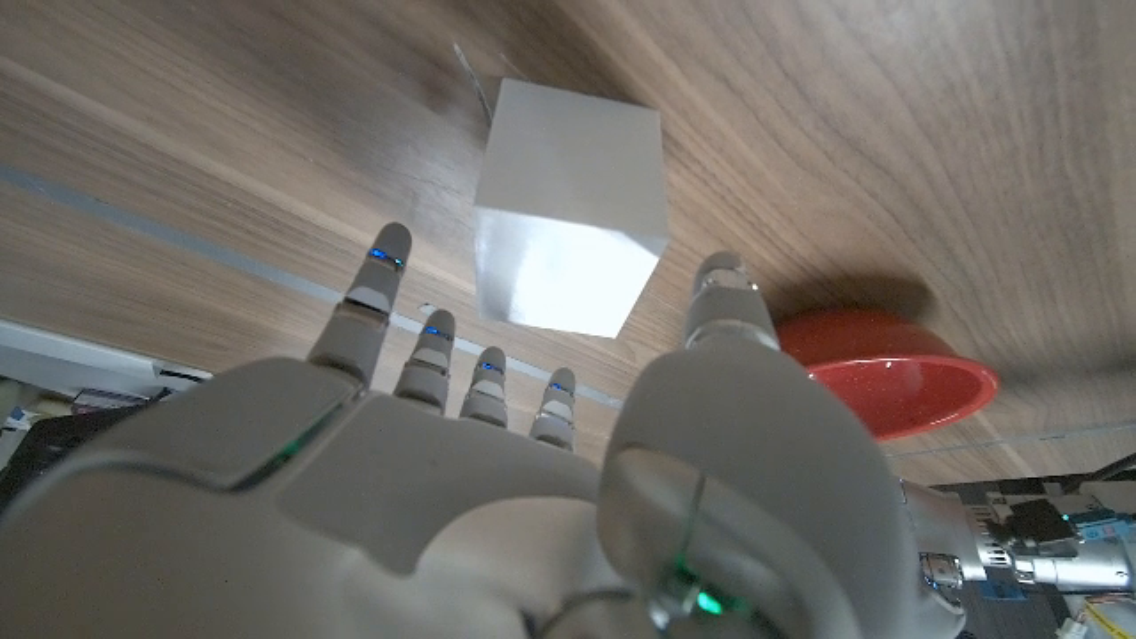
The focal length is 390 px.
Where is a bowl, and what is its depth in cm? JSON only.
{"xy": [888, 384], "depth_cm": 29.6}
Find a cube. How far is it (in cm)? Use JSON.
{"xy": [568, 206], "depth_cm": 12.8}
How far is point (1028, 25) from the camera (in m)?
0.132
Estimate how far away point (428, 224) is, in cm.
22.7
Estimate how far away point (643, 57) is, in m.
0.148
